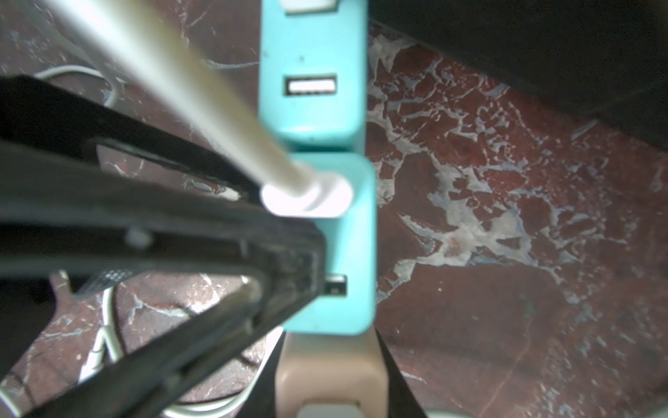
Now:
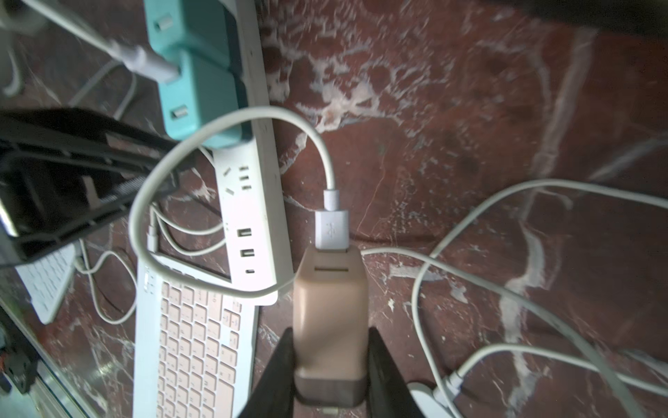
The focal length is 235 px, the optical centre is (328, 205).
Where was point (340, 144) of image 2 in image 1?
[466, 288]
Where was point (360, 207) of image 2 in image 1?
[487, 385]
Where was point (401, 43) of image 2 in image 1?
[569, 178]
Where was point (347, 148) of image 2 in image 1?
[475, 297]
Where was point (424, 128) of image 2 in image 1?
[592, 295]
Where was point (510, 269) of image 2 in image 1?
out of view
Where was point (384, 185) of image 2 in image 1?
[527, 361]
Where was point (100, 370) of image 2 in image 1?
out of view
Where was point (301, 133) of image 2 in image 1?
[405, 258]
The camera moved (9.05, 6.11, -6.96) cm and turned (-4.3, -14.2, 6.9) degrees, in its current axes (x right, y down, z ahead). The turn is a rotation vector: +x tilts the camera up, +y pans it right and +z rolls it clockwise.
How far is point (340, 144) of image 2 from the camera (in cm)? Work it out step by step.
Match in image 1: (466, 288)
Lens distortion: small
Corrected for the turn = (466, 288) rotated by (4.3, 14.2, -6.9) degrees = (565, 260)
Shift in x = 565 - 340 = 225 px
Pixels from centre = 565 - 328 = 237 px
Depth = (focal length × move right - pixels from centre × move ahead) / shift = (235 × 9.05 - 237 × (-6.96)) / 225 = (2126.75 - (-1649.52)) / 225 = 3776.27 / 225 = 16.8 cm
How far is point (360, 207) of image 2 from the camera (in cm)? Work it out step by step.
Match in image 1: (487, 385)
Lens distortion: small, but non-square pixels can throw off triangulation
Estimated depth ≈ 16.6 cm
